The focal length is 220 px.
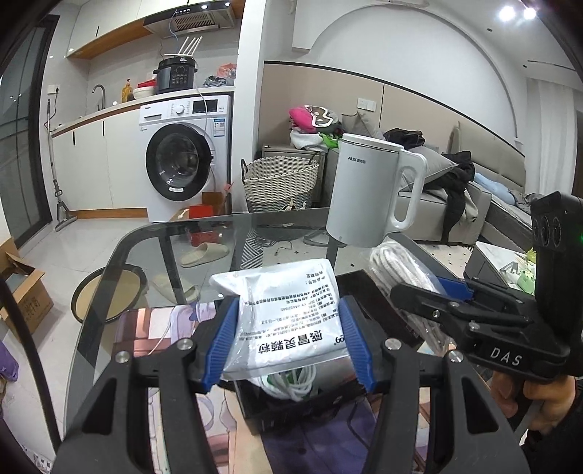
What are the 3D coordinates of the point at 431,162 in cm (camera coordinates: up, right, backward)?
(53.6, 94.5, -121.5)

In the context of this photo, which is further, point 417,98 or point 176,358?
point 417,98

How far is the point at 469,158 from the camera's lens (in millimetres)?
1358

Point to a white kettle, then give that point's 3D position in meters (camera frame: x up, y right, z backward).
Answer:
(368, 193), at (0.095, 0.152, -0.413)

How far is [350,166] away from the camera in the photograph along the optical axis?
406 millimetres

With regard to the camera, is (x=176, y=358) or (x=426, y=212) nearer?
(x=176, y=358)

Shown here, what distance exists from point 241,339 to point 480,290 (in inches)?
7.67

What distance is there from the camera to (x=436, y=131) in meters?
1.69

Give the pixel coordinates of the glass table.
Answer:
(153,248)

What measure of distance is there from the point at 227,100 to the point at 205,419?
4.533 ft

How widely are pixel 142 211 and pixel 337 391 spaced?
1.78m

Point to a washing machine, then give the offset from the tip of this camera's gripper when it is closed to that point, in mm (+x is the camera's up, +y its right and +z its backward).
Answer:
(182, 160), offset (564, -701, -1137)

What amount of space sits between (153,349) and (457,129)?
268.5cm

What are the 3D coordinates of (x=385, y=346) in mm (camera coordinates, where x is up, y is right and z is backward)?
(-40, 37, -74)

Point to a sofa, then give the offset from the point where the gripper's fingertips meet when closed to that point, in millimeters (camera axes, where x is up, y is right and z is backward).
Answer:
[481, 214], offset (266, 1565, -1196)

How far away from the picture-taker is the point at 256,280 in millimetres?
138

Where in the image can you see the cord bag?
(394, 270)

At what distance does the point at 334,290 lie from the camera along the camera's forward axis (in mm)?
136

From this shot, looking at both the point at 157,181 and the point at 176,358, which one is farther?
the point at 157,181

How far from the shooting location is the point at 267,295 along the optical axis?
0.429 ft

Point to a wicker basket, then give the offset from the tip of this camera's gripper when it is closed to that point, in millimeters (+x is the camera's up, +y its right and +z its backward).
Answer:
[281, 182], offset (334, -48, -969)

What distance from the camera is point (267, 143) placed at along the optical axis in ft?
5.62

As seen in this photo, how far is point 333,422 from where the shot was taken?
6.47 inches
